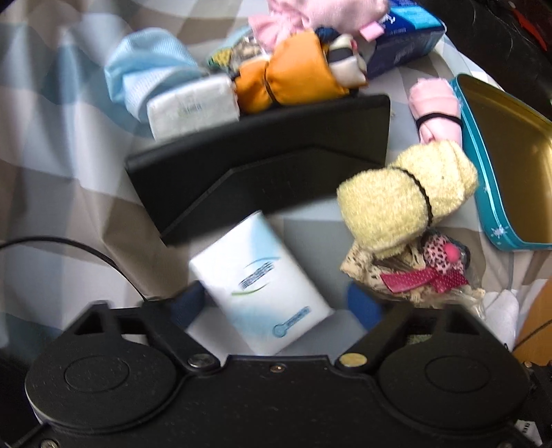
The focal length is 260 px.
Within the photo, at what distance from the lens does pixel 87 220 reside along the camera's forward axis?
0.156 meters

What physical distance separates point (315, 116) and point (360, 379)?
0.131m

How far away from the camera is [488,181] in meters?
0.168

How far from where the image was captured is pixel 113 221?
0.146m

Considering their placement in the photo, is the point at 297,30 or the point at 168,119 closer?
the point at 168,119

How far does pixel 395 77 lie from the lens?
0.222 meters

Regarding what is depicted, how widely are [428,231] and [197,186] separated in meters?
0.155

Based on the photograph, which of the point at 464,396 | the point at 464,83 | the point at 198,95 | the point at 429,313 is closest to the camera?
the point at 464,396

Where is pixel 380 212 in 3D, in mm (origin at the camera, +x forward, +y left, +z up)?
(133, -56, 6)

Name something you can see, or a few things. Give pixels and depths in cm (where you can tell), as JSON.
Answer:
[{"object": "checked cloth", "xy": [62, 145]}, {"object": "tissue pack", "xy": [262, 286], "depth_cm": 13.0}, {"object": "black organizer", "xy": [241, 165], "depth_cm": 13.9}]

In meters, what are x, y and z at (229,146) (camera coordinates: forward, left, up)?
(0.131, 0.026, 0.042)

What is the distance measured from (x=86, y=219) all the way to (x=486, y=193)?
33.5cm

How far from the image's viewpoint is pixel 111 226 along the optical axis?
0.145 m

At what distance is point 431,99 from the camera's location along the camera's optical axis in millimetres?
172

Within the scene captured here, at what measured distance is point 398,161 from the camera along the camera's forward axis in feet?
0.480

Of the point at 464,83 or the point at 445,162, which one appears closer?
the point at 445,162

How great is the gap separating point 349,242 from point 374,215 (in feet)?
0.141

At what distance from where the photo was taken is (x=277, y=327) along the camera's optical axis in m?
0.127
